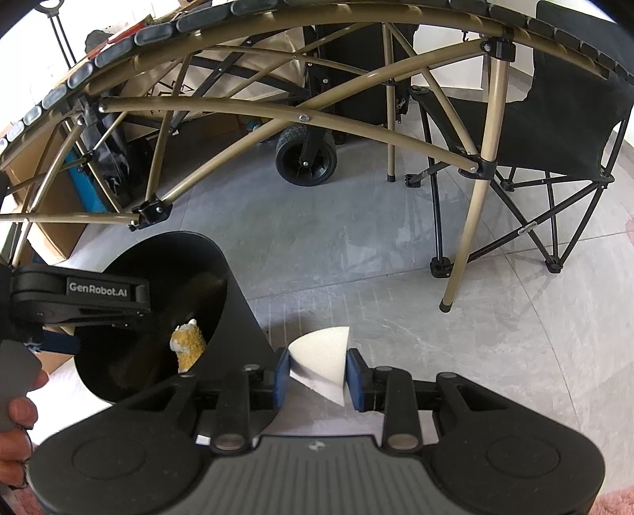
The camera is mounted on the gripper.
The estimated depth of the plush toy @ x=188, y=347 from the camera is 42.2 cm.
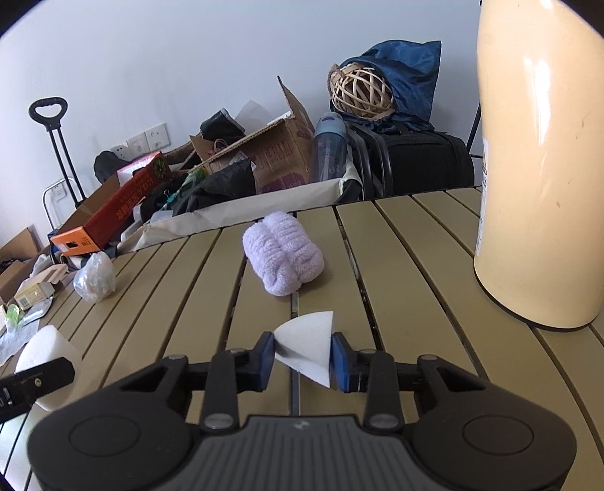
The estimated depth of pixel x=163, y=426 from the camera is 5.0 cm.
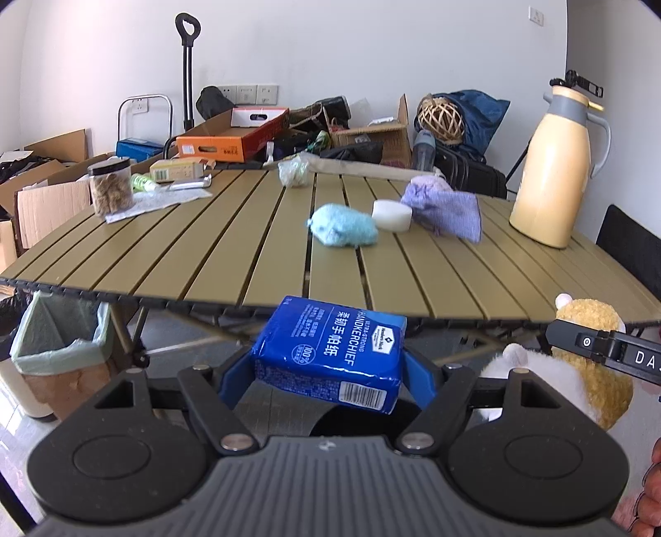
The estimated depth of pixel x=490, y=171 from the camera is 90.6 cm.
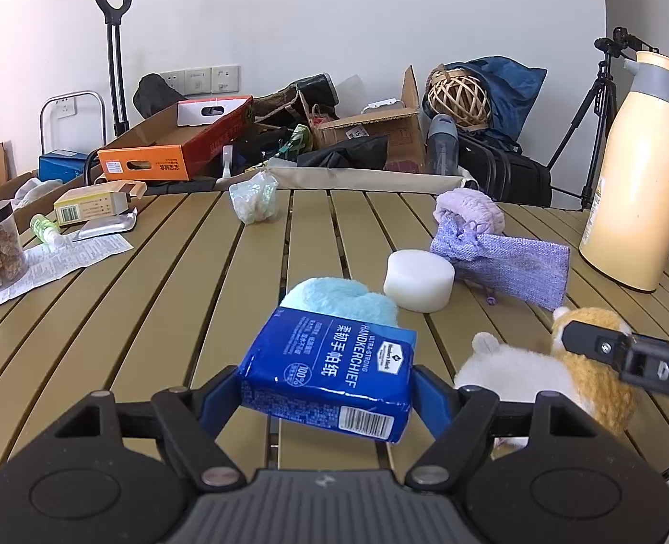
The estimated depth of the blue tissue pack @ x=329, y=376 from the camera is 13.5 cm.
